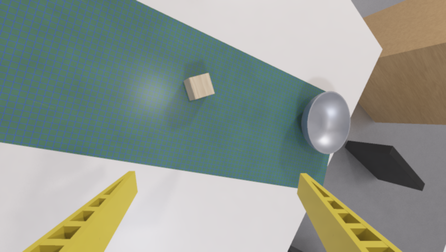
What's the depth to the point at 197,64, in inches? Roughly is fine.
About 14 inches.

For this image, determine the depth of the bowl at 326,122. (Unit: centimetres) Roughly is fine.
About 51 centimetres.

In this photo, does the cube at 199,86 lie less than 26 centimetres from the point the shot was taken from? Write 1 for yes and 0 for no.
0

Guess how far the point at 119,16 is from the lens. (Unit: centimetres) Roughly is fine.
About 31 centimetres.

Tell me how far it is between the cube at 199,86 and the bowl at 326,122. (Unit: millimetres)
About 354 millimetres.

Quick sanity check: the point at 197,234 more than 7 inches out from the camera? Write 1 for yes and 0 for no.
1

